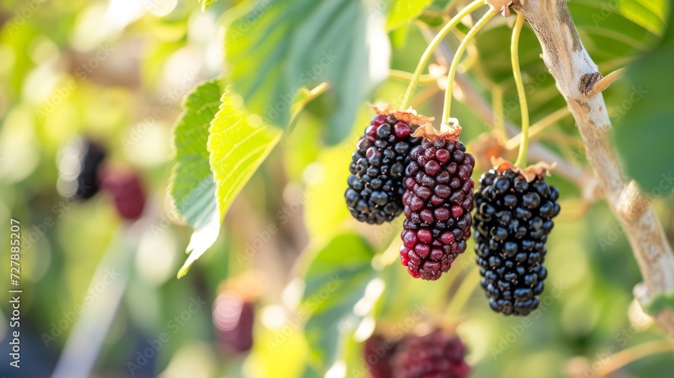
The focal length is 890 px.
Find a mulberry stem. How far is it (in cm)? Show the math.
Position in the image: (519, 89)
Edges: (517, 15), (524, 165)
Apparent size = sqrt((524 - 517)^2 + (165 - 15)^2) = 150 px
True size: about 2.7 cm
Distance = focal length * true size / apparent size = 890 * 2.7 / 150 = 16.0 cm
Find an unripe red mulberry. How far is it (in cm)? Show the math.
Position in the image: (437, 202)
Edges: (429, 279), (445, 125)
Apparent size = sqrt((445 - 429)^2 + (279 - 125)^2) = 155 px
True size: about 2.6 cm
Distance = focal length * true size / apparent size = 890 * 2.6 / 155 = 14.9 cm
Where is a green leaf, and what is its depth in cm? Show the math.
Position in the image: (196, 164)
Edges: (193, 248), (197, 84)
Apparent size = sqrt((197 - 193)^2 + (248 - 84)^2) = 164 px
True size: about 3.2 cm
Distance = focal length * true size / apparent size = 890 * 3.2 / 164 = 17.4 cm
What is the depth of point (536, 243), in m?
0.160
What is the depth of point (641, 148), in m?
0.131
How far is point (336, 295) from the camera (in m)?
0.225
